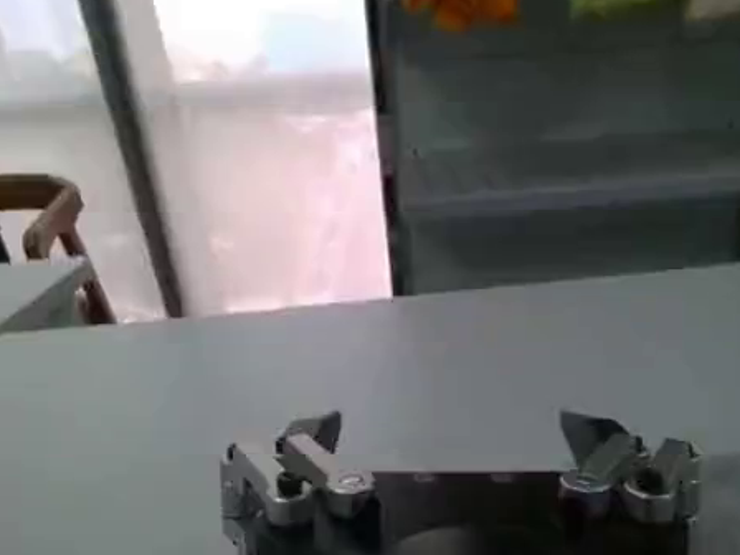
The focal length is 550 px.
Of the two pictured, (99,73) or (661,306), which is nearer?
(661,306)

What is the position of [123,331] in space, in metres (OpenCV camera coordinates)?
(-0.202, 0.045, 0.468)

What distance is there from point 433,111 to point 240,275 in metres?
0.794

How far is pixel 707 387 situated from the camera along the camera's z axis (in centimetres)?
30.7

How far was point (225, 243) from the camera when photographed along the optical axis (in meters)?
1.680

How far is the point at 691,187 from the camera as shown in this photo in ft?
3.133

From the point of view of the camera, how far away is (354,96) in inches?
58.28

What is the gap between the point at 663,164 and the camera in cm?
105.6

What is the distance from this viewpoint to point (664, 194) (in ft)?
3.143

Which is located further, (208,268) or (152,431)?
(208,268)

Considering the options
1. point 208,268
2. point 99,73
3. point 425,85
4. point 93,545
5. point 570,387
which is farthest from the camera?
point 208,268

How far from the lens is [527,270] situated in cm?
139.4

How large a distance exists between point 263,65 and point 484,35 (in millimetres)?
595

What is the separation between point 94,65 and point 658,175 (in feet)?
4.640

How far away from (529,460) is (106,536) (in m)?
0.208

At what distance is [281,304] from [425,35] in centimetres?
90.5

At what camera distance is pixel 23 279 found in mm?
618

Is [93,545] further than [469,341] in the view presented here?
No

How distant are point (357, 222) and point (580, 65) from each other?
727mm

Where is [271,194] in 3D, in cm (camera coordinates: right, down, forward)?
(-27.8, -23.9, 160.5)

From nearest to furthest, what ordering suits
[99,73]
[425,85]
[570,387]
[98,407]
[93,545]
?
[93,545] < [570,387] < [98,407] < [425,85] < [99,73]

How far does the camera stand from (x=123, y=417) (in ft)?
1.167

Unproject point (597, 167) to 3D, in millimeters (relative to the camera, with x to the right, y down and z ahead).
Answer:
(463, -224, 1075)
